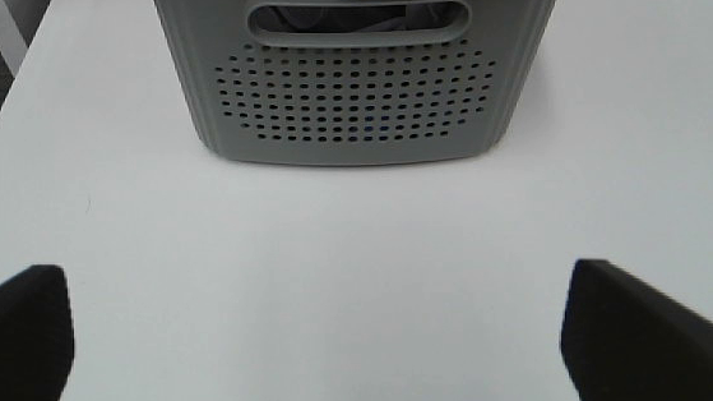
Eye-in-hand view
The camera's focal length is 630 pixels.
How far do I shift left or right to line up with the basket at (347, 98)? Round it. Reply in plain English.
It's 2 centimetres right.
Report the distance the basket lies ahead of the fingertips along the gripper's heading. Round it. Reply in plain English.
27 centimetres in the pointing direction.
